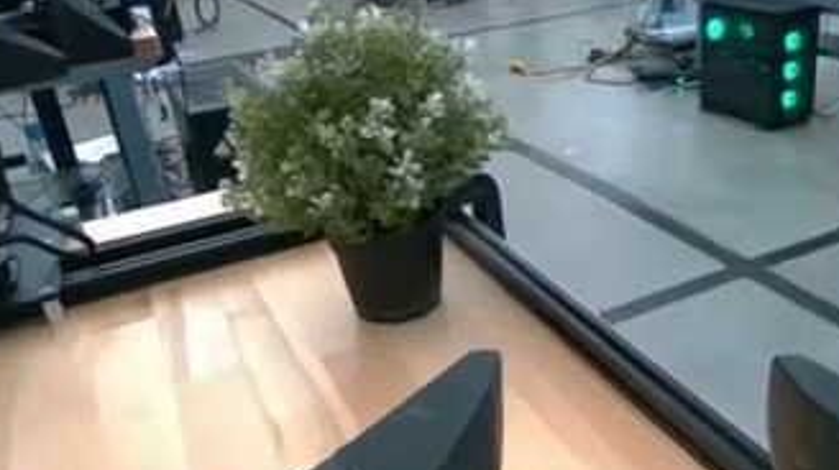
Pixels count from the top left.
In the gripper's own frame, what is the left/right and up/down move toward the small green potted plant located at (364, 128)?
Left by 12.2 centimeters, then down by 4.2 centimeters.
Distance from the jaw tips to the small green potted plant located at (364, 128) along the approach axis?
Around 40.7 centimeters.
